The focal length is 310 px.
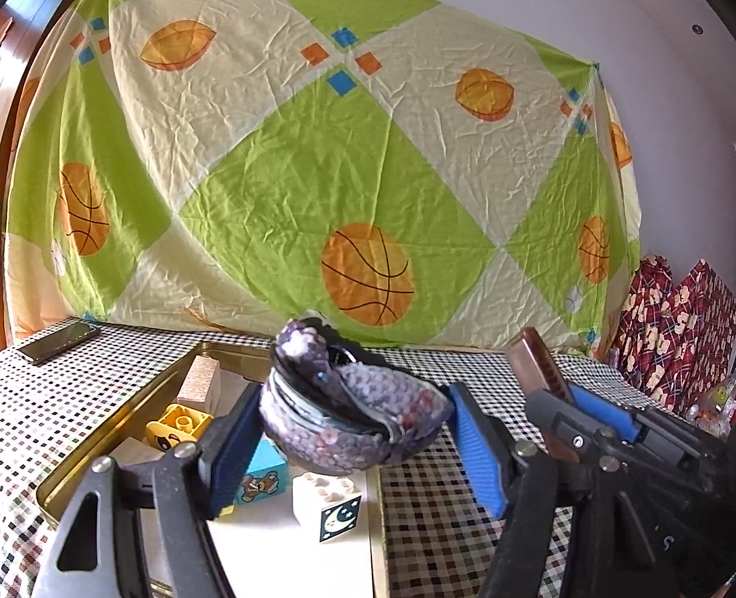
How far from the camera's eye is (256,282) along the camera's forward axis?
46.1cm

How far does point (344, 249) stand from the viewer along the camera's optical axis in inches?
18.35

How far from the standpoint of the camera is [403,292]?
50.3 cm

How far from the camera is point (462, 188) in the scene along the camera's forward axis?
489 millimetres

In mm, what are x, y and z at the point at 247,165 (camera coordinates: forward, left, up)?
(404, 176, 200)

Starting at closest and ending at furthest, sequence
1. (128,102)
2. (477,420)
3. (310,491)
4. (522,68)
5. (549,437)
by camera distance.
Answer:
1. (477,420)
2. (549,437)
3. (310,491)
4. (128,102)
5. (522,68)

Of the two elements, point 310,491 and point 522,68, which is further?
point 522,68

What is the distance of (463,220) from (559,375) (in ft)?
1.318

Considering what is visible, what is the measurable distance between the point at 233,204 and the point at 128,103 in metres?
0.290

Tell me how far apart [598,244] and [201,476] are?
810mm

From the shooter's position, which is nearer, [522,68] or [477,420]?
[477,420]

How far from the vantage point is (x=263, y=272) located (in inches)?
17.87

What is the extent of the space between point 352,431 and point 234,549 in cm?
14.1

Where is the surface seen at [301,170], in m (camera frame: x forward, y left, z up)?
(0.421, 0.097, 0.189)

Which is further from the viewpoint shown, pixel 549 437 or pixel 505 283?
pixel 505 283

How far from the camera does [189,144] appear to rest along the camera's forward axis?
370mm

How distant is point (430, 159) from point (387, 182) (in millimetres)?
87

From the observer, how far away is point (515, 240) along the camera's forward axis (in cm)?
53.3

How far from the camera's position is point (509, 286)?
550 mm

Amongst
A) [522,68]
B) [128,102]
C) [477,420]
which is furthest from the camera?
[522,68]

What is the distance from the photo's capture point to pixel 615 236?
616mm

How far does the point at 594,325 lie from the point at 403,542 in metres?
0.706

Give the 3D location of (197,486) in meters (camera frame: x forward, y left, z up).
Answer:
(0.061, 0.044, -0.049)
